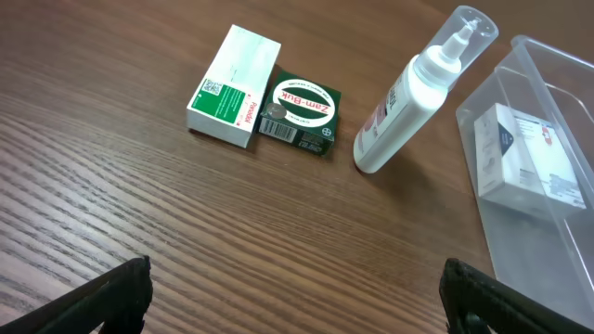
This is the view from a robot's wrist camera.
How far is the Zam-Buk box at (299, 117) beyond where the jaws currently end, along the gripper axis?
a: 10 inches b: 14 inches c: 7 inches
c
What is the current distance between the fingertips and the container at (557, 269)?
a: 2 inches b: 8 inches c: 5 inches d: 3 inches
b
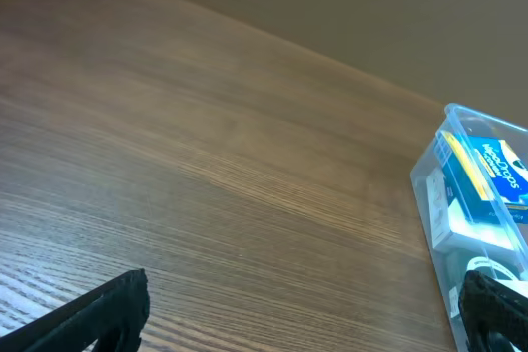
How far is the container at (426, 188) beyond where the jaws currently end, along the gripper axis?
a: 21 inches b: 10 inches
b
